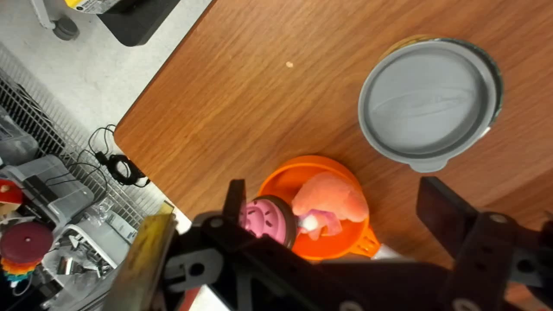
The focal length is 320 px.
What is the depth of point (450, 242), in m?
0.131
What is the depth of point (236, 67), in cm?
25.3
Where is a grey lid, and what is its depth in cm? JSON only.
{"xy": [429, 96], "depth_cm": 17.1}
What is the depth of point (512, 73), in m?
0.202
